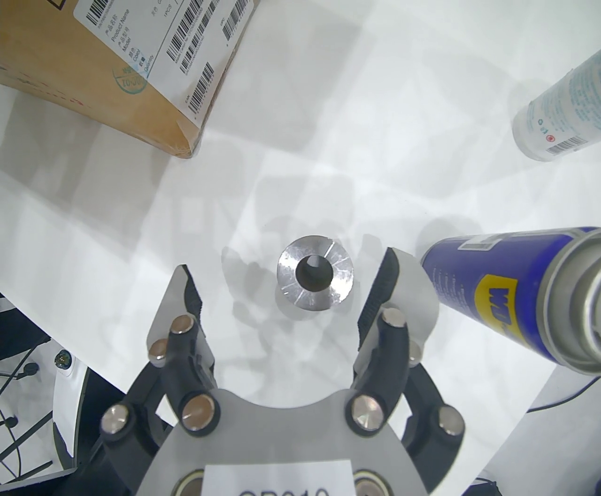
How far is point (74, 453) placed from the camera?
53.5 cm

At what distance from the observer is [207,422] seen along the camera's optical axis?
0.194 ft

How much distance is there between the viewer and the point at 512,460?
26.18 inches

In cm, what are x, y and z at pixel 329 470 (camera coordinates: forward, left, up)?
(5.3, -0.9, -5.3)

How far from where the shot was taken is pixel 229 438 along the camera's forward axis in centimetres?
5.8

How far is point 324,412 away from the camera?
62 millimetres

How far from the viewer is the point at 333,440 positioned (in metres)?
0.058

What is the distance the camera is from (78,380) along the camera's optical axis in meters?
0.511

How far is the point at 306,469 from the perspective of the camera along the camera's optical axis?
0.053m

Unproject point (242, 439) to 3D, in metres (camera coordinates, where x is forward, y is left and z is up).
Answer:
(0.058, 0.012, -0.050)
